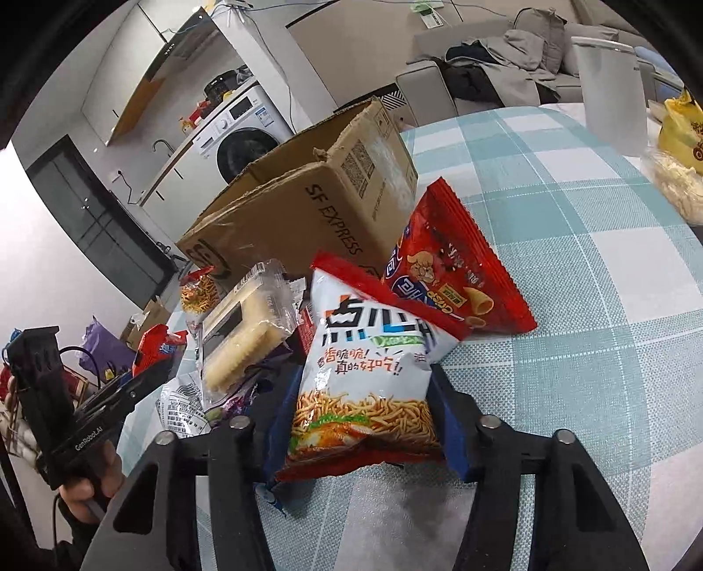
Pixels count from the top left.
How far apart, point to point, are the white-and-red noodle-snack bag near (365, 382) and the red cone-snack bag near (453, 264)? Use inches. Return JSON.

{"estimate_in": 3.0}

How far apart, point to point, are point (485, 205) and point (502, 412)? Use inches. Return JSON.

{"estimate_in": 7.4}

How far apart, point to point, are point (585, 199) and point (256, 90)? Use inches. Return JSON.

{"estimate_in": 70.0}

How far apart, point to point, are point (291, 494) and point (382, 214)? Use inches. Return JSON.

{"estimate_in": 7.8}

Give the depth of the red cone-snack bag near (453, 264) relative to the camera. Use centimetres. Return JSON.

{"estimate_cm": 13.3}

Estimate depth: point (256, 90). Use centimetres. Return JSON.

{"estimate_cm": 115.8}

